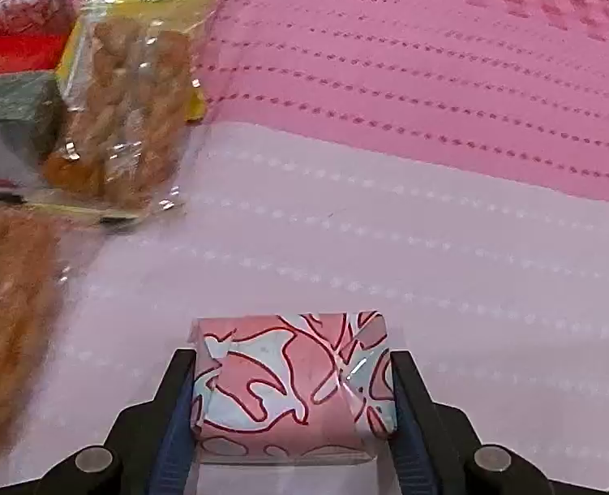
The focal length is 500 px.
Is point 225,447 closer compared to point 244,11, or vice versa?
point 225,447

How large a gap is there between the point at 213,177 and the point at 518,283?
4.10 inches

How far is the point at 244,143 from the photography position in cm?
17.3

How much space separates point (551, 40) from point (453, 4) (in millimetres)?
57

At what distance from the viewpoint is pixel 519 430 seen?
0.389 feet

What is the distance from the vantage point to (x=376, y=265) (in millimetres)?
147

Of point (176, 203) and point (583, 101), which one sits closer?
point (176, 203)

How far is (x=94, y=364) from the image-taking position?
125 mm

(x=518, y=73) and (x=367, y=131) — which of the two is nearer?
(x=367, y=131)

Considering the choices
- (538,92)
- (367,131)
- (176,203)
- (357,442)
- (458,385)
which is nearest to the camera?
(357,442)

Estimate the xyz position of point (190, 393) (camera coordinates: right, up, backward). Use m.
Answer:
(-0.024, -0.031, -0.101)

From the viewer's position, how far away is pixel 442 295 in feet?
0.464

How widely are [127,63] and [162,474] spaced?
0.446ft

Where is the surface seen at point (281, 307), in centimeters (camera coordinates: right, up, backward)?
(-0.6, -1.7, -13.8)

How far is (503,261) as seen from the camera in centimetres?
14.9

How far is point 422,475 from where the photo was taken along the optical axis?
0.081 meters

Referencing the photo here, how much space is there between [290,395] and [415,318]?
5.1 cm

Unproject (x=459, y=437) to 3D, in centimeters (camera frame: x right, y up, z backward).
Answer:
(2.8, -3.5, -8.4)

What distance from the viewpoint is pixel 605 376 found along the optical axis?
0.127 metres

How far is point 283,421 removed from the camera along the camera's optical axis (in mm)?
99

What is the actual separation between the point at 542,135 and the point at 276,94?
4.26 inches

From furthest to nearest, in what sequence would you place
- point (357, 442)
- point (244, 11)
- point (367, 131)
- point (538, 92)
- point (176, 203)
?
1. point (244, 11)
2. point (538, 92)
3. point (367, 131)
4. point (176, 203)
5. point (357, 442)

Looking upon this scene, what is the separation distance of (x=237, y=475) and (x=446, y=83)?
169 mm
